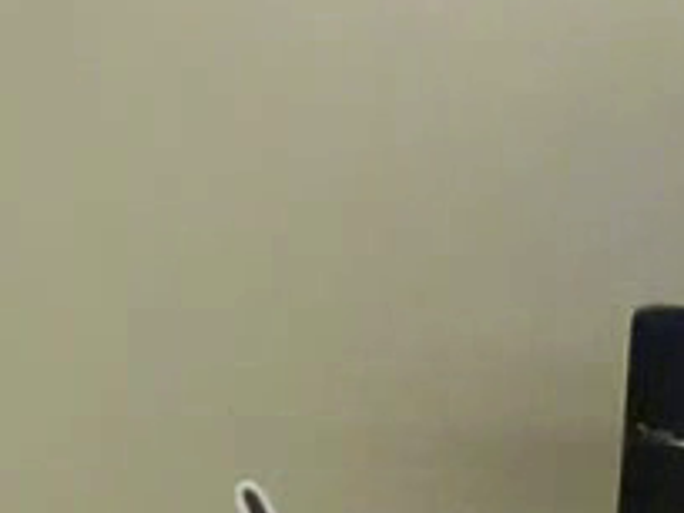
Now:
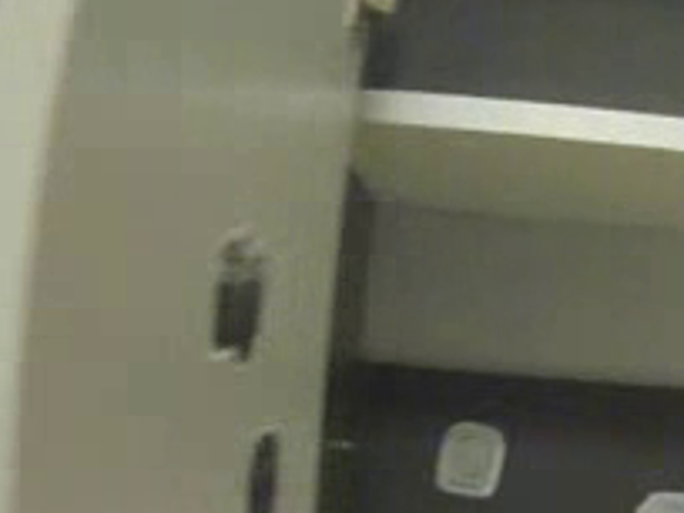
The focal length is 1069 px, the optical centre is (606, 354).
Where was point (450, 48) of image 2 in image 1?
out of view
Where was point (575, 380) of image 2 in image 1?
hidden
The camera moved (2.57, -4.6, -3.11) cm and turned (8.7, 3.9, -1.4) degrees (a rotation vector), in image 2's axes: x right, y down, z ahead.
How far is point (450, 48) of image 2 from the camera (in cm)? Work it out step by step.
Match in image 1: out of view, so can't triangulate
Depth ≈ 61.2 cm
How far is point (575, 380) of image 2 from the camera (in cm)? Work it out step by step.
Match in image 1: hidden, so can't triangulate
Depth ≈ 60.4 cm
